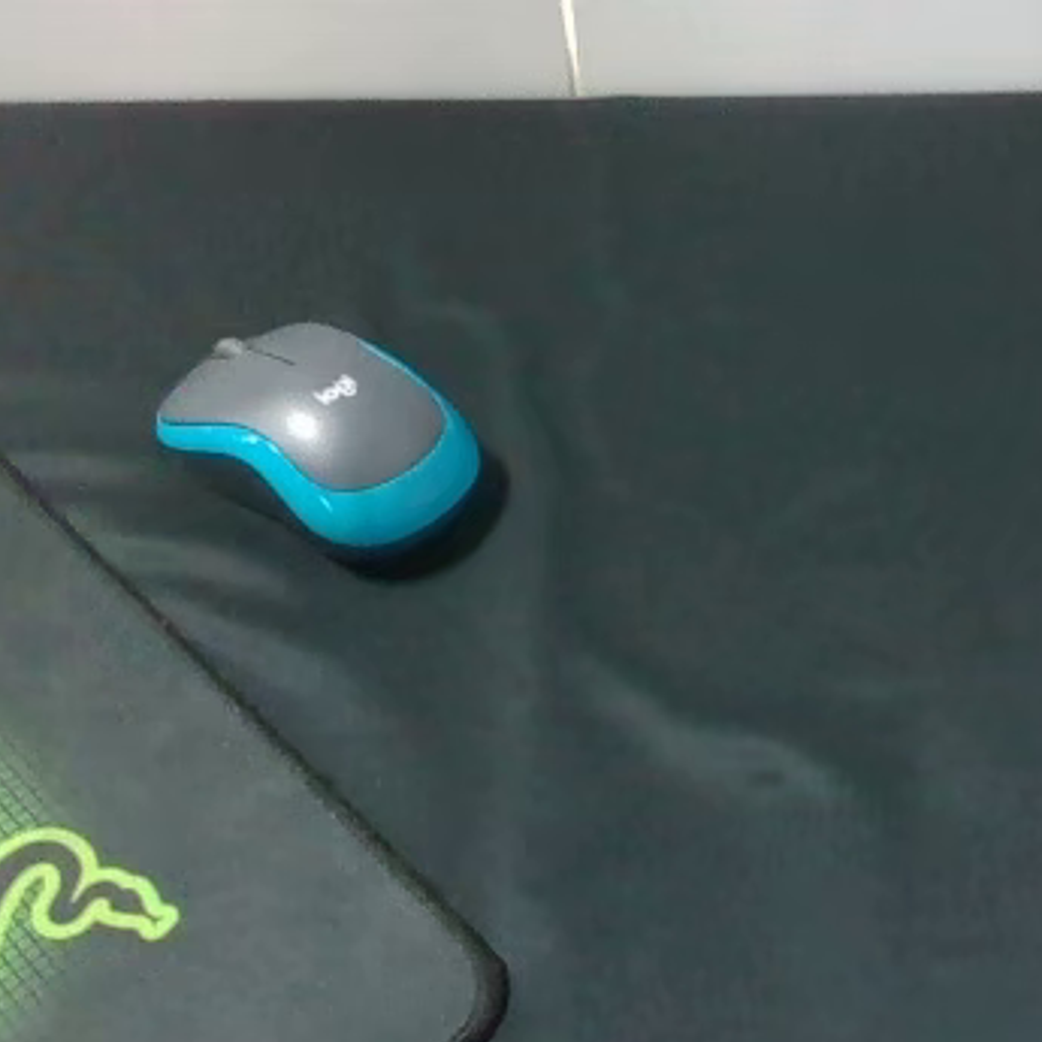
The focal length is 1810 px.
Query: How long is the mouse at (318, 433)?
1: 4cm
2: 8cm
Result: 2
